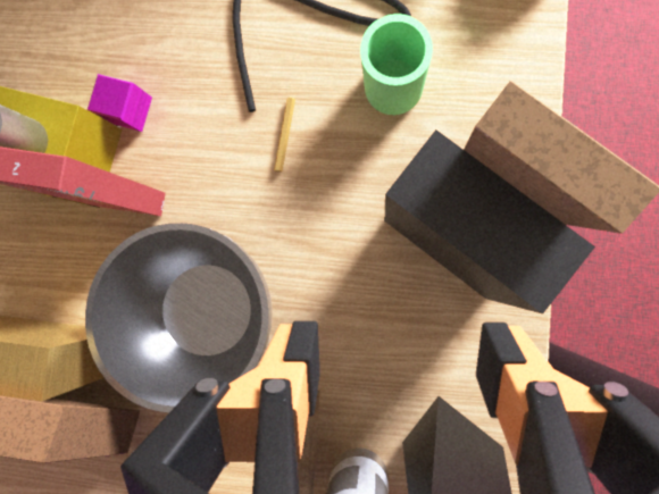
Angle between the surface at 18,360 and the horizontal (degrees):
0
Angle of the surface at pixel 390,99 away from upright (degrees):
1
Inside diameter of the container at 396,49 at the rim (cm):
3.7
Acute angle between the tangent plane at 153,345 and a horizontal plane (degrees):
52
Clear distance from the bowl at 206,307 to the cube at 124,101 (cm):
9.0
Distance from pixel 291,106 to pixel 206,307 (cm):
16.7
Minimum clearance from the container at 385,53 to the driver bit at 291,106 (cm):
5.4
